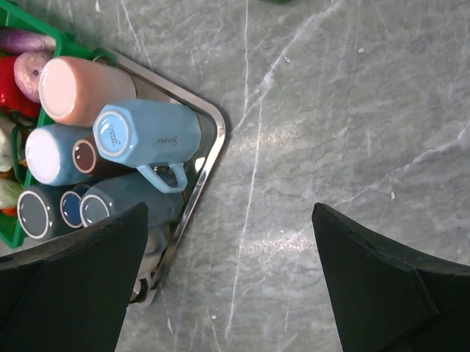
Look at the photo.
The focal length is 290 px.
Q: Which way, left or right, should a helper shove the pale blue mug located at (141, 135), as seen by the camera, so the gap between it and the gripper grows?
A: left
Q: Hooking the pale blue mug and towing it rightward across the picture would take it which way, toward the centre or away from the centre?
A: toward the centre
